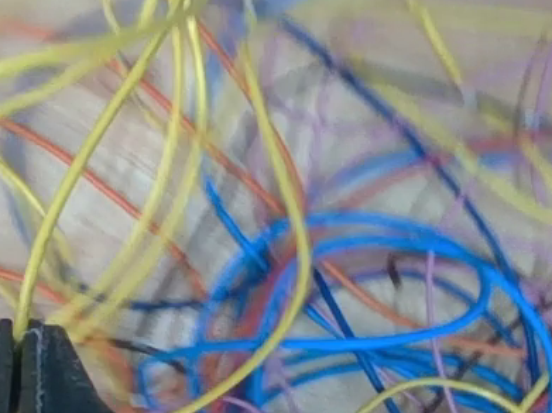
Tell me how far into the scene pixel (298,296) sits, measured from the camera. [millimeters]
228 millimeters.
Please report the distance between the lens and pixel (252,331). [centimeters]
23 centimeters.
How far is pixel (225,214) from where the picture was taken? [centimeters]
23 centimeters.
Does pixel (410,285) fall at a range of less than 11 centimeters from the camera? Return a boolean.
False
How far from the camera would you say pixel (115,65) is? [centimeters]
22 centimeters.
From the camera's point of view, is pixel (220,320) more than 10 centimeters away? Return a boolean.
True
